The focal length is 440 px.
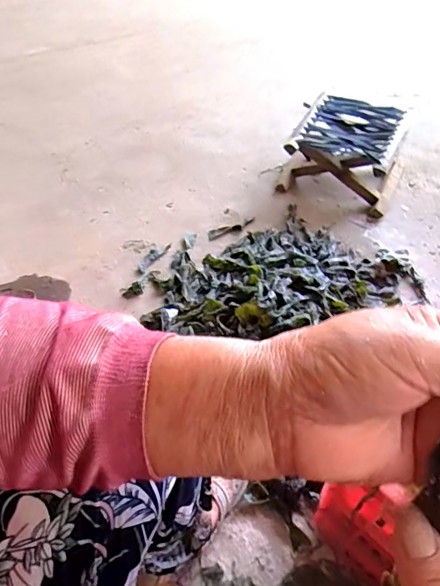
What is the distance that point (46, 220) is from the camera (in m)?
1.093

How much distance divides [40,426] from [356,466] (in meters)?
0.131

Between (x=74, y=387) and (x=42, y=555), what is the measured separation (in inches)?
5.51

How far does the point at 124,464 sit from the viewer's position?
19.4cm

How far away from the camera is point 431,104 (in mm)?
1347

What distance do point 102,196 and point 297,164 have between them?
1.596ft

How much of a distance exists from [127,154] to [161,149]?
95mm

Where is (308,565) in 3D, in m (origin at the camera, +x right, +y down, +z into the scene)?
(0.114, 0.350, 0.563)

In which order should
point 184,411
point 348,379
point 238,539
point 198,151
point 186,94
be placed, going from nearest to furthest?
point 348,379 → point 184,411 → point 238,539 → point 198,151 → point 186,94

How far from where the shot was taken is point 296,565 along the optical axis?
1.860ft

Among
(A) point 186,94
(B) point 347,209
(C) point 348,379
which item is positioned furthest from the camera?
(A) point 186,94

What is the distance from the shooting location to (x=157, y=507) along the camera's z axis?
29.6 centimetres

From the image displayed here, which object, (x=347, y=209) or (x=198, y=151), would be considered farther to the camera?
(x=198, y=151)

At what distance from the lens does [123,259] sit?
95.0 centimetres

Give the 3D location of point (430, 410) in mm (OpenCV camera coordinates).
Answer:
(85, 48, 178)

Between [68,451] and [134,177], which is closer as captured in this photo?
[68,451]

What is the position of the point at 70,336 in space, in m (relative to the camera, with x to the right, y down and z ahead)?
(-0.067, 0.019, 0.196)

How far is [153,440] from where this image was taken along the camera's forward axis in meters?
0.188

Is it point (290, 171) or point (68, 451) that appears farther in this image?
point (290, 171)

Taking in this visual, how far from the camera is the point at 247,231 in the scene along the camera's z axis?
959mm

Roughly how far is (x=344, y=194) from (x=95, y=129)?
675 millimetres

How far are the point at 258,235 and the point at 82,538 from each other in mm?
750

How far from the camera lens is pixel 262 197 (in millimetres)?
1059
